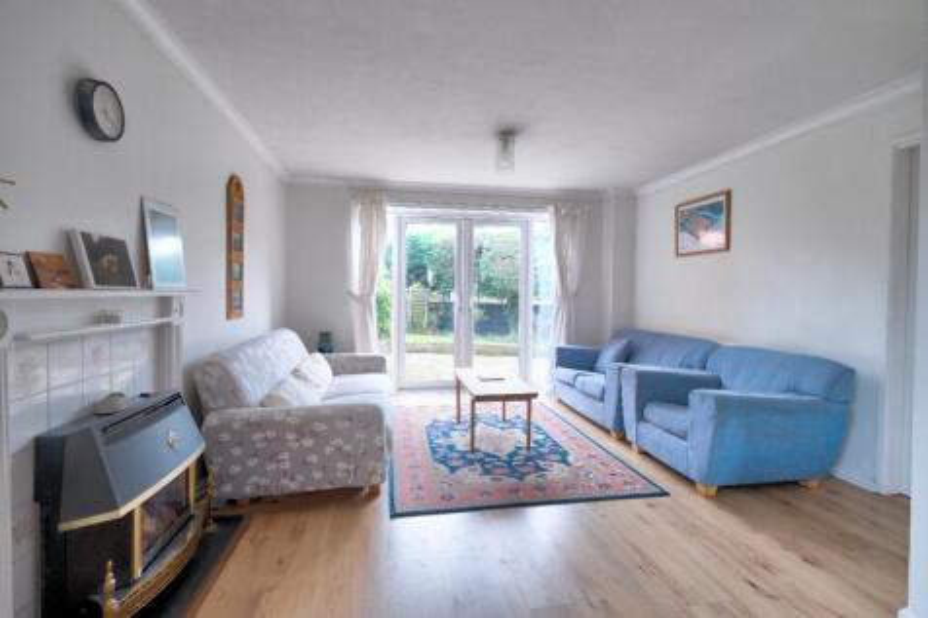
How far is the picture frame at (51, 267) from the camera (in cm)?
132.3
